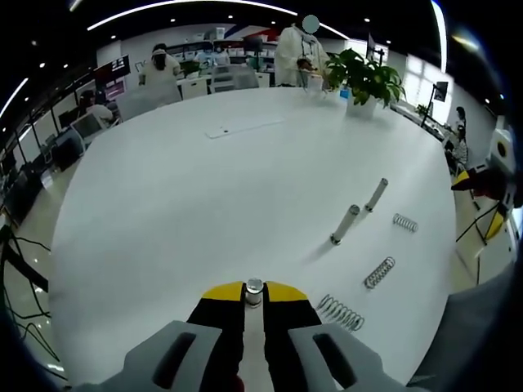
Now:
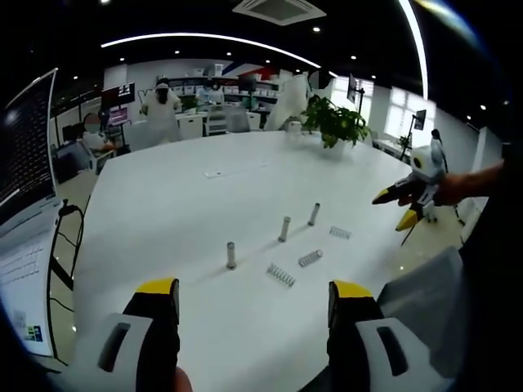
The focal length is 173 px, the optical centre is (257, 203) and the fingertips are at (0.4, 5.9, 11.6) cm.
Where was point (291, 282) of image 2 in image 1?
[355, 322]
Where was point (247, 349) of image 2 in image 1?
out of view
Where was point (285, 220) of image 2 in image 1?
[350, 211]
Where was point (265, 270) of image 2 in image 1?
[317, 304]
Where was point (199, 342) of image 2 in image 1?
out of view
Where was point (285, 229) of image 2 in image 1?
[346, 225]
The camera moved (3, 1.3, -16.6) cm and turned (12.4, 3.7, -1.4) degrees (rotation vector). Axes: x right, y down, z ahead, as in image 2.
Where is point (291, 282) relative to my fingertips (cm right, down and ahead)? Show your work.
In image 1: (355, 322)
Lens distortion: too large to triangulate
Estimated depth ≈ 26.9 cm
Right of the camera ≈ 5.9 cm
Down from the camera ≈ 13.4 cm
From the fingertips = (right, down, depth) - fingertips = (5.9, 13.4, 26.9) - (0.4, 5.9, 11.6) = (5.5, 7.5, 15.3) cm
Would the fingertips close on that exact spot? no
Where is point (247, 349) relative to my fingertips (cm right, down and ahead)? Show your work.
In image 1: out of view, so can't triangulate
Estimated depth ≈ 16.9 cm
Right of the camera ≈ -1.3 cm
Down from the camera ≈ 19.6 cm
From the fingertips = (right, down, depth) - fingertips = (-1.3, 19.6, 16.9) - (0.4, 5.9, 11.6) = (-1.7, 13.7, 5.3) cm
Would the fingertips close on that exact spot? no
